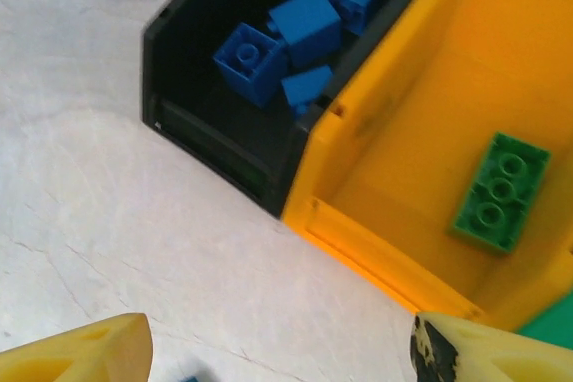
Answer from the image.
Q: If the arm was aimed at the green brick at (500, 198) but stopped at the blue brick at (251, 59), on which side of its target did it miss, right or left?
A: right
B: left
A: B
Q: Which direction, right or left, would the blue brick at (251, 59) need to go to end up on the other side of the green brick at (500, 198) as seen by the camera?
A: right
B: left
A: A
